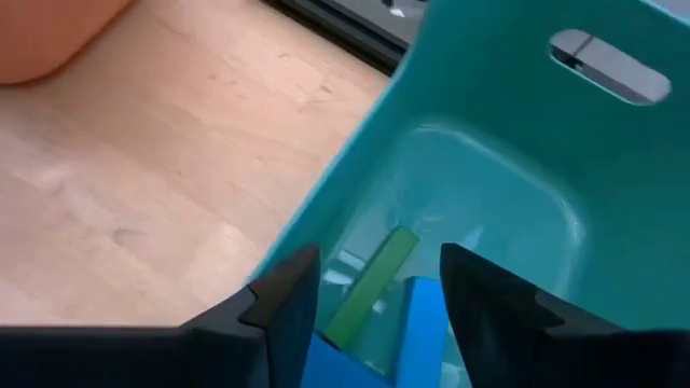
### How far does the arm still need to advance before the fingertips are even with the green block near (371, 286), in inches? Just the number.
3.1

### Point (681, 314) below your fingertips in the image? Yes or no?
Yes

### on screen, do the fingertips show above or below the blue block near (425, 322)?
Above

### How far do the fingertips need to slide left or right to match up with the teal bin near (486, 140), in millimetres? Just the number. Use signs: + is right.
90

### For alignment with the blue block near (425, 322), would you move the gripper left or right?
right

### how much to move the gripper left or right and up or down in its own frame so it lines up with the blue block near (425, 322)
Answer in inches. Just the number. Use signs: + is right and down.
[1.3, 3.1]

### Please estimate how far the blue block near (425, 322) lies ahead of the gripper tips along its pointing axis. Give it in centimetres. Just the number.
6.1

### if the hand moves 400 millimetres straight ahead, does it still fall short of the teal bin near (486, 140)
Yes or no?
No

